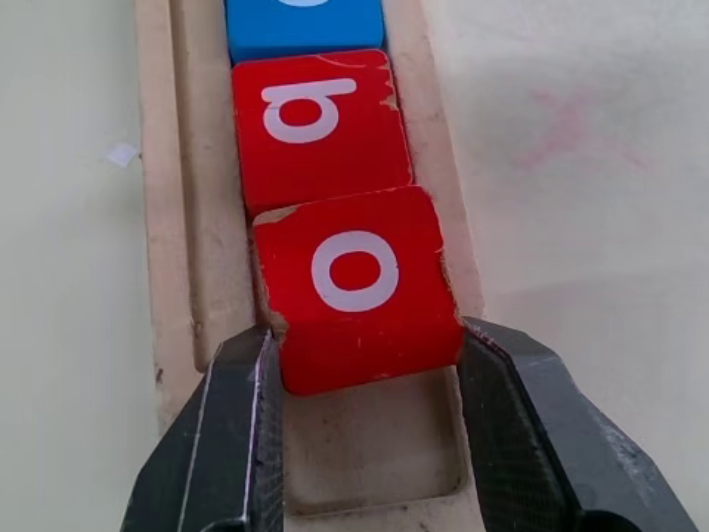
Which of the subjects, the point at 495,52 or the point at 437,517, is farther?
the point at 495,52

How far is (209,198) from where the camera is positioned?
109mm

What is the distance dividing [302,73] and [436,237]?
42mm

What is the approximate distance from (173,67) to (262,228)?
0.046 m

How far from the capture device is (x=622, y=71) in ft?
0.428

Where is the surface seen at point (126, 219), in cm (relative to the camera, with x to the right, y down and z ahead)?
(-4.4, -0.9, 11.0)

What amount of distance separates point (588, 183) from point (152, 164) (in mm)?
87

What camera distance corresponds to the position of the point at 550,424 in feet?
0.219

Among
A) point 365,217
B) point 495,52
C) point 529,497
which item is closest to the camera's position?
point 529,497

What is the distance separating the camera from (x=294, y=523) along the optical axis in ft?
0.310

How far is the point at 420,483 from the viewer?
9.9 cm

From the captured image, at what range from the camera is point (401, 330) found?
0.090 m

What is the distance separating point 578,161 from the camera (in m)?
0.123

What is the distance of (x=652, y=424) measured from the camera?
10.8 centimetres

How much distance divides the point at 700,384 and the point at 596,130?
0.177ft

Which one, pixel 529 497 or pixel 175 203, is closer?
pixel 529 497

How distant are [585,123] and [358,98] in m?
0.049

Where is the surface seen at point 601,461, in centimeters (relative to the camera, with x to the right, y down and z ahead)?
(2.6, 2.1, 6.3)

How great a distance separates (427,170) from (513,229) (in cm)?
2.1

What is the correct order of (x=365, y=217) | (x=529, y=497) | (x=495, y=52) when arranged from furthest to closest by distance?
(x=495, y=52) > (x=365, y=217) > (x=529, y=497)

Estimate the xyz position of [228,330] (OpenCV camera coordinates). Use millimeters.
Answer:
(-23, 11, 102)

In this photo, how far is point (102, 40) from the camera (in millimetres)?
120

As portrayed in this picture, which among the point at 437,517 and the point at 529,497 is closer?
the point at 529,497
